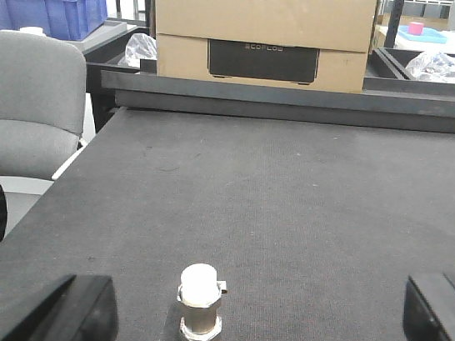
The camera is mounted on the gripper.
Input: Can you estimate how wide the cardboard box at column 247, row 62 actually is?
[A] 0.15 meters [B] 0.09 meters
Output: [B]
Input: Find the real distance, not the image one, between the blue crate at column 67, row 20 and the cardboard box at column 247, row 62.
[A] 1.51 meters [B] 0.81 meters
Output: [B]
Input: Tell me how long the cardboard box at column 247, row 62 is, end to end.
[A] 0.22 meters [B] 0.94 meters [C] 0.45 meters
Output: [C]
